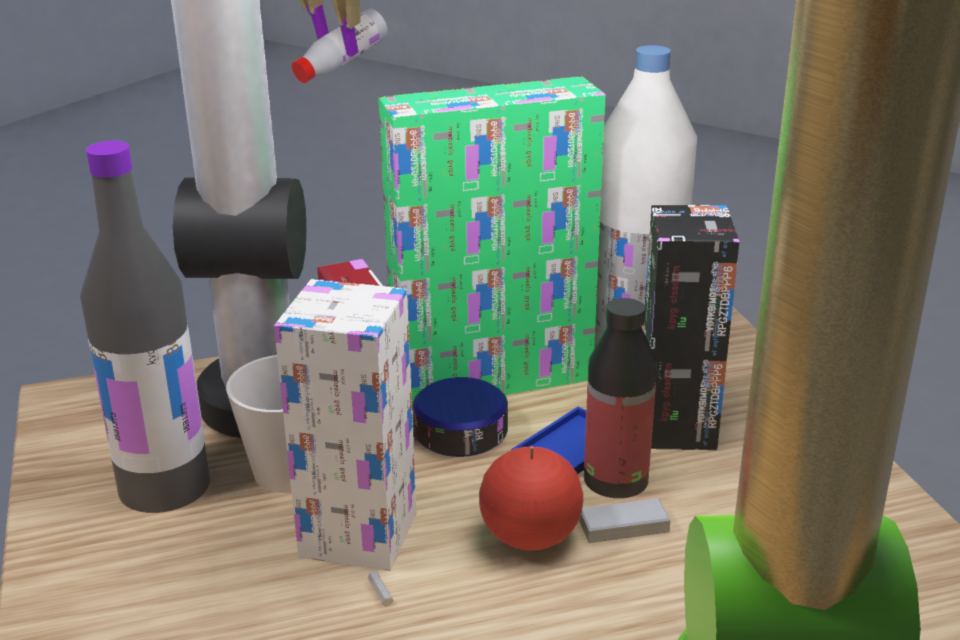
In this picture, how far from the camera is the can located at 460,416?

Around 40.1 in.

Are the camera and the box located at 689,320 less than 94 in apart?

yep

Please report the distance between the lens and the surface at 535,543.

Its depth is about 34.9 in.

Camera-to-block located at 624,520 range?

I'd say 36.4 in.

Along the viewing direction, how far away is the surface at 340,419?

The camera is 33.0 in from the surface at 340,419.

